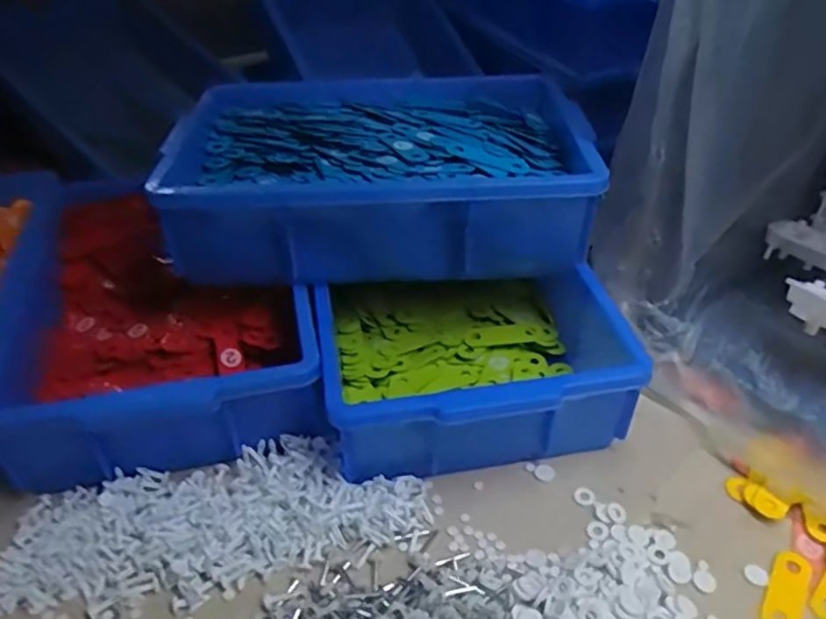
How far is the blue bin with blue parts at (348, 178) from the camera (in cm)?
62.5
